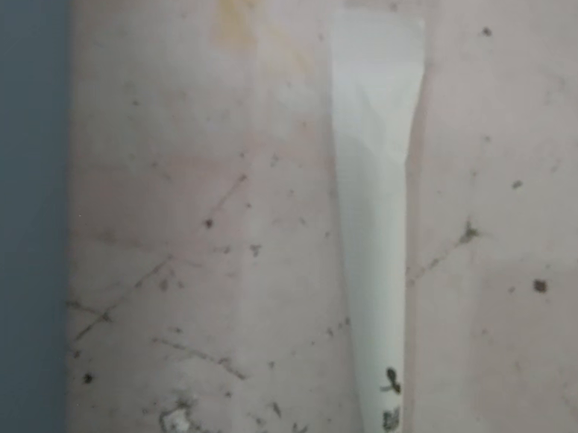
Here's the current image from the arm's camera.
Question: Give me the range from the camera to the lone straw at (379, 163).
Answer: About 0.086 m.

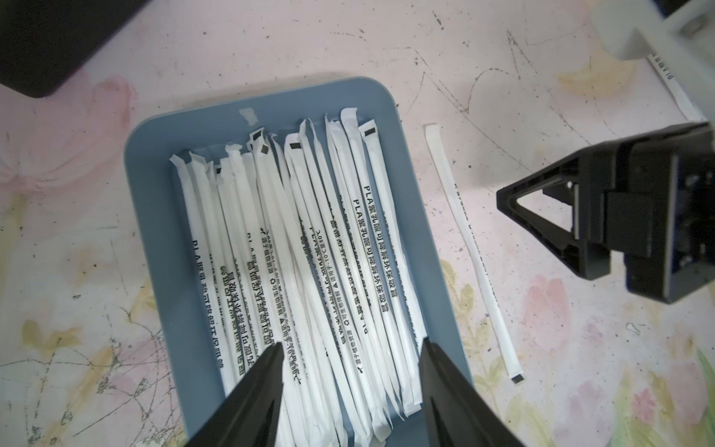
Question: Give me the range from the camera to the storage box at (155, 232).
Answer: About 0.165 m.

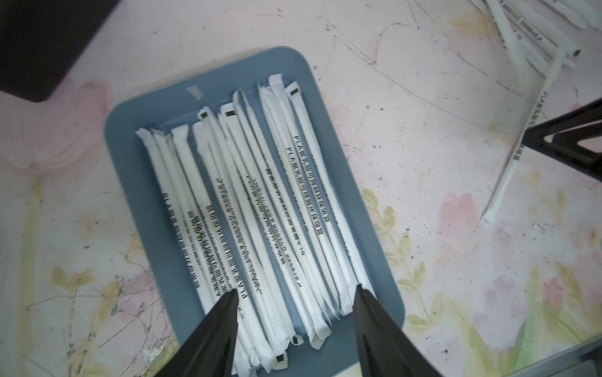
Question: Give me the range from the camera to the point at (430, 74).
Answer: About 0.249 m.

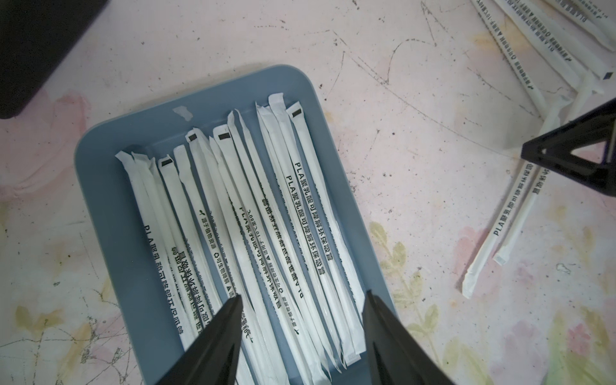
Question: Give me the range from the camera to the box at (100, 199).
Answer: About 0.162 m.

